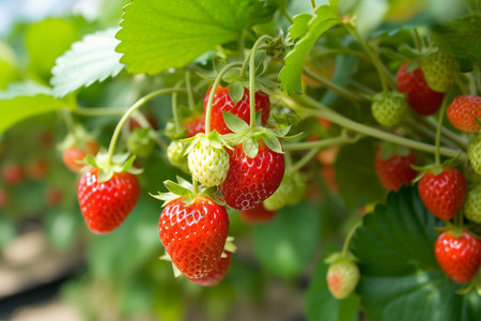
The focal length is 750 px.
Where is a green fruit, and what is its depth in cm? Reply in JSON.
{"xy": [208, 164], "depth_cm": 33.4}
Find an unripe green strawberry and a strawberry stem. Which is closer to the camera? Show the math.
Unripe green strawberry: at (286, 193), depth ≈ 45.3 cm
Strawberry stem: at (253, 79), depth ≈ 34.5 cm
Comparison: 34.5 < 45.3
Closer to the camera: strawberry stem
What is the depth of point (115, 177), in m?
0.423
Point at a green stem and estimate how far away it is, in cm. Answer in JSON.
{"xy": [359, 126], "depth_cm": 41.4}
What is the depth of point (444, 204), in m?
0.399
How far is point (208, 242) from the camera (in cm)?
36.2
